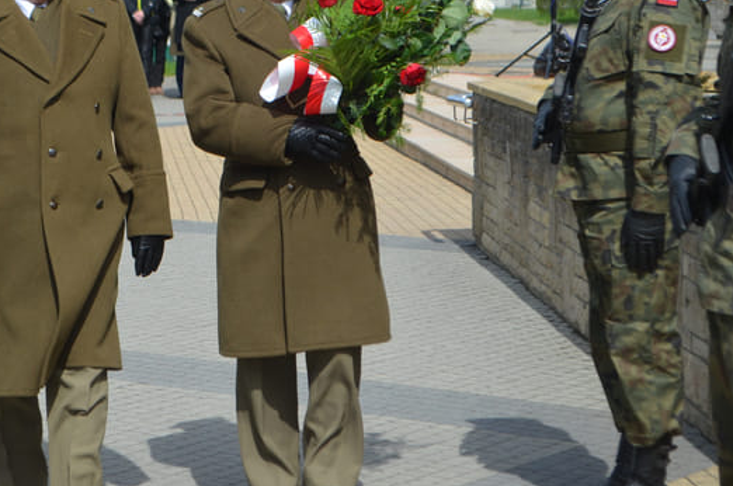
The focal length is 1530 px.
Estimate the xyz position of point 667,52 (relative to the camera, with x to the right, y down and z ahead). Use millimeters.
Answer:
(982, -621, 5025)

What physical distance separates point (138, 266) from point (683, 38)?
200cm

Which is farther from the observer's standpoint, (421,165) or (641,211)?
(421,165)

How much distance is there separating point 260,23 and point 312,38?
241mm

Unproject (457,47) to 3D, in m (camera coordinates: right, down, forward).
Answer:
(0.32, -0.69, 5.40)

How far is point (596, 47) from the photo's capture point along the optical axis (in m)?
5.21

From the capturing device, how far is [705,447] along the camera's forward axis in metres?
6.23

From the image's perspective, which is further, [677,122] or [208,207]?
[208,207]

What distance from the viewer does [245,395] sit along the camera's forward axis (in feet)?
18.1

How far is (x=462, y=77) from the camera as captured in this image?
22.1m

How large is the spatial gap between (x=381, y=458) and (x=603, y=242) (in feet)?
4.94

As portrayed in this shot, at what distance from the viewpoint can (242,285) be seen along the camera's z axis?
213 inches

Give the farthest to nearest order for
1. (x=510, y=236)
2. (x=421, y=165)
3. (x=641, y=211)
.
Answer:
(x=421, y=165) → (x=510, y=236) → (x=641, y=211)

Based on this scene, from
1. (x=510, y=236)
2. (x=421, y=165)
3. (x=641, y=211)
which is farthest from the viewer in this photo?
(x=421, y=165)

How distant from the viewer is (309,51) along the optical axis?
5.14 metres

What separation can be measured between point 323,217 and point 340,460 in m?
0.86

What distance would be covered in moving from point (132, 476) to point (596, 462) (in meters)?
1.83

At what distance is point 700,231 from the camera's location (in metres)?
6.40

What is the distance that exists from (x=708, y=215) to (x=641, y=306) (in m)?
1.30

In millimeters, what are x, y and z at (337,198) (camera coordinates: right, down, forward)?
(-102, -157, 5425)

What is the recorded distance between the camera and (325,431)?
5.40 m

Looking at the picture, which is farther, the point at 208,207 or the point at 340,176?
the point at 208,207

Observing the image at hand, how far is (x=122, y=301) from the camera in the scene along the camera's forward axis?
31.1 ft
